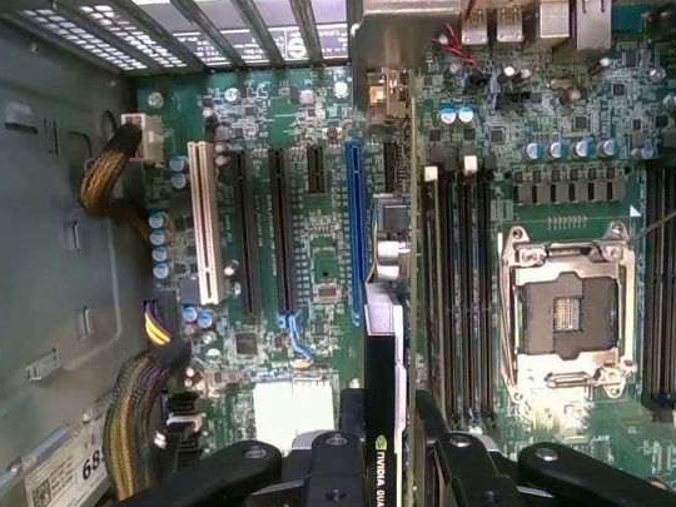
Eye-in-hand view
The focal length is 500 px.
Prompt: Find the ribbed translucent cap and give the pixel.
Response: The camera can't see the ribbed translucent cap from here.

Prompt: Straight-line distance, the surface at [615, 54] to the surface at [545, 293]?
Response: about 13.3 centimeters

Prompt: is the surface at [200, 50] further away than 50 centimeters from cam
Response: nope

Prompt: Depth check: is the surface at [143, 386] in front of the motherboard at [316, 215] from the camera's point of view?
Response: yep

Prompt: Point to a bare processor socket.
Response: [567, 313]

